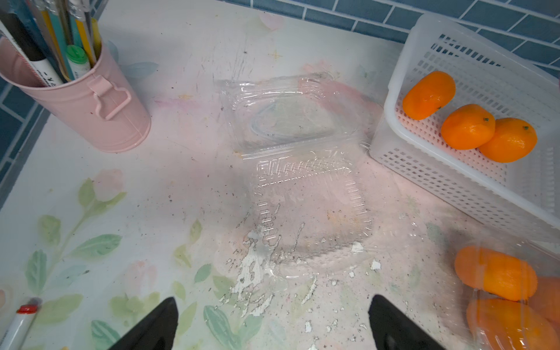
longest dimension the lid near (284, 111)
Answer in cm. Round it. Just the number.
22
